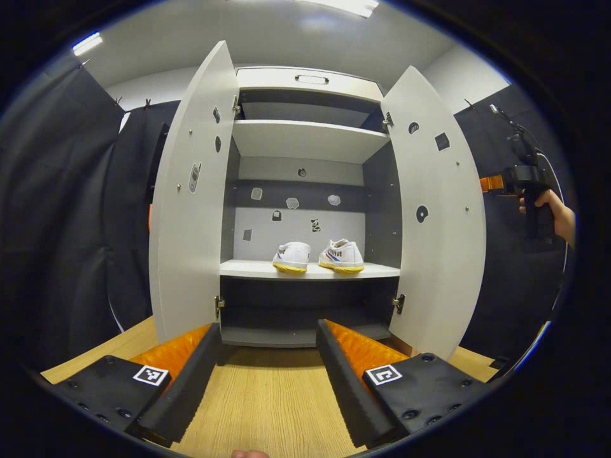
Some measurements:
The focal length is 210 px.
Point to the shoe cabinet, then give the depth in millimetres.
(307, 140), 570 mm
Distance of point (291, 253) from the lens? Tell me briefly.
The distance from the camera to point (291, 253) is 411 mm.
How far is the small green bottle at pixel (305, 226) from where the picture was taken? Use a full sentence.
I can't tell, because I don't see any small green bottle.
Point (239, 102) — depth? Tell me briefly.
Judging by eye, point (239, 102) is 540 mm from the camera.
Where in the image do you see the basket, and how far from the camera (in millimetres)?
I don't see any basket in this image.
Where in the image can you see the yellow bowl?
There isn't a yellow bowl in this view.
